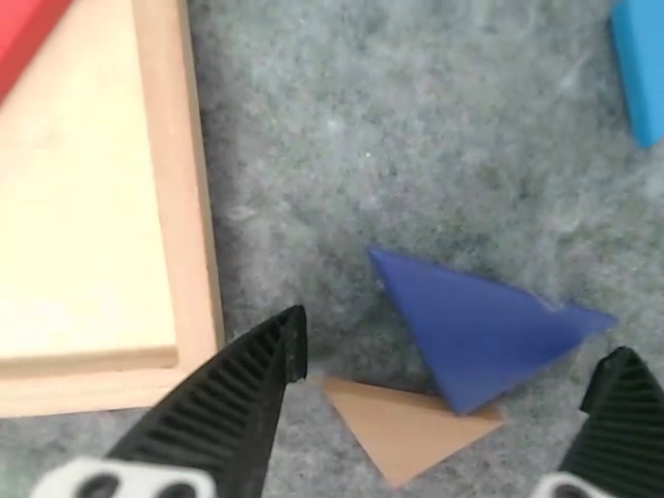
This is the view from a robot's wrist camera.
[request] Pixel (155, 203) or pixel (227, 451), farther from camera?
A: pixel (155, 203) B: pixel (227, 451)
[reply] A
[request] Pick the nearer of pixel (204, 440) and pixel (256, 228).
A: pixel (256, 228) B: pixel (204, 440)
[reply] B
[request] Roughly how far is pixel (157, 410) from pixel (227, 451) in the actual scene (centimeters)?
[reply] 1.6cm
